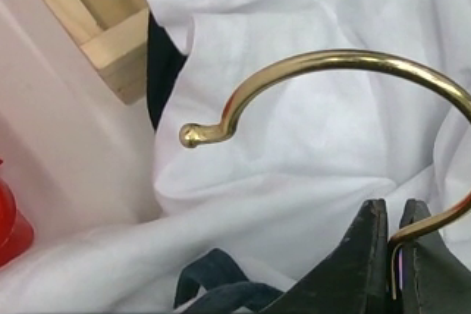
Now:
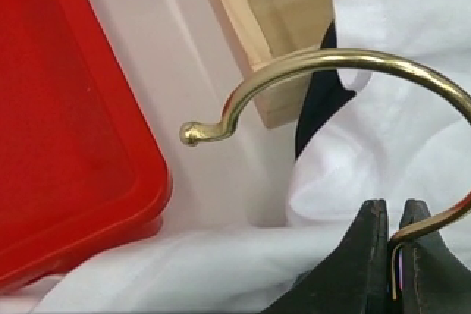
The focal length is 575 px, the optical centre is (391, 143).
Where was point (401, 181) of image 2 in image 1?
[268, 139]
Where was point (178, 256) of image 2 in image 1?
[35, 279]
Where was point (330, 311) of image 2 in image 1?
on the gripper
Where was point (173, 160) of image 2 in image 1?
[30, 162]
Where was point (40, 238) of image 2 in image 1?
out of view
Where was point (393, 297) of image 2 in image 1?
on the gripper
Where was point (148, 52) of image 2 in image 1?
out of view
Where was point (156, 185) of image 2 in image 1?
out of view
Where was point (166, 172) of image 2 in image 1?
out of view
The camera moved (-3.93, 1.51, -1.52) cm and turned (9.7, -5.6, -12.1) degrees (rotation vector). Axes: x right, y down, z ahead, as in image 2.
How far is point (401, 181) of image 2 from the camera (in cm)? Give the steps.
In image 1: (268, 139)
Lens distortion: small
Without the rotation = (268, 139) rotated by (-9.7, 5.6, 12.1) degrees = (318, 216)
Shift in x = 318 - 401 = -83 px
Pixels from centre = 318 - 391 = -73 px
Depth = (focal length * move right - pixels from centre * move ahead) / shift = (575 * (-3.93) - (-73) * (-1.52)) / (-83) = (-2259.75 - 110.96) / (-83) = -2370.71 / (-83) = 28.6 cm
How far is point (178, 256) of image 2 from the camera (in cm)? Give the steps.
In image 1: (35, 279)
Lens distortion: too large to triangulate
Estimated depth: about 23.8 cm
